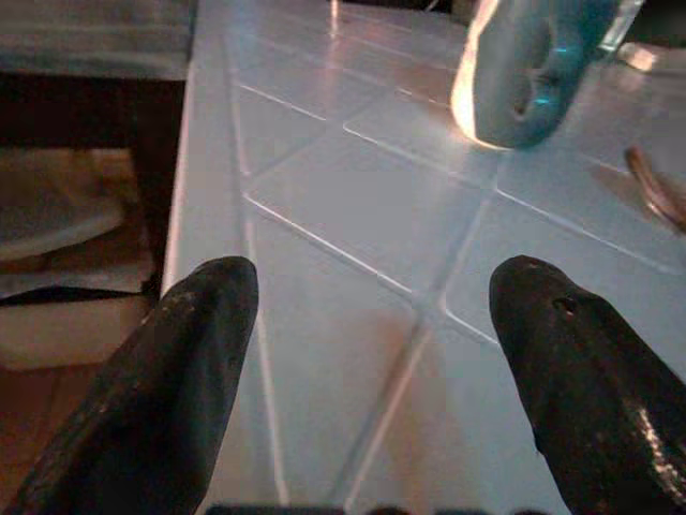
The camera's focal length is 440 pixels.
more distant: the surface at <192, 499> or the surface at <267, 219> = The surface at <267, 219>
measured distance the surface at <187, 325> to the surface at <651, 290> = 20.4 cm
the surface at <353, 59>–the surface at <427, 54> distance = 9.7 cm
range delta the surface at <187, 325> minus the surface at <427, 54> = -38.2 cm
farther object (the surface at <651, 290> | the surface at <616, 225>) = The surface at <616, 225>
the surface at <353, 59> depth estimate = 40.1 cm
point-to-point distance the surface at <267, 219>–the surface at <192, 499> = 13.7 cm
